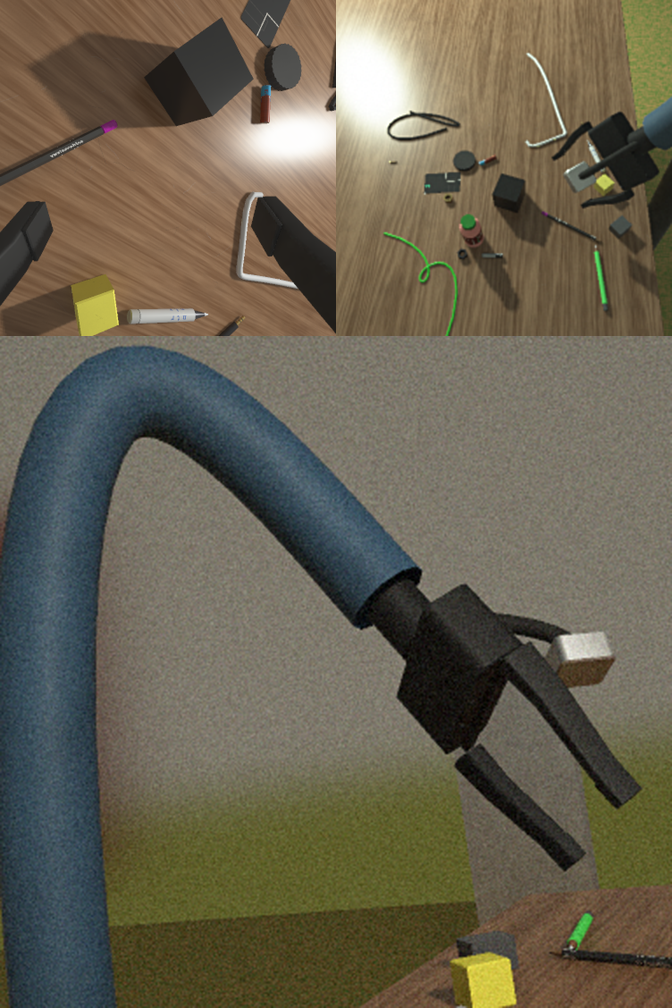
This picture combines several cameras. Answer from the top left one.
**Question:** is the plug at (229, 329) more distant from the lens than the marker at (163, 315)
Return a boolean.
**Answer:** True

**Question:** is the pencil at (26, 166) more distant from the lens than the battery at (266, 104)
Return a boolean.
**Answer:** False

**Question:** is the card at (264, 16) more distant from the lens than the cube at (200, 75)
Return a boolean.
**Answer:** True

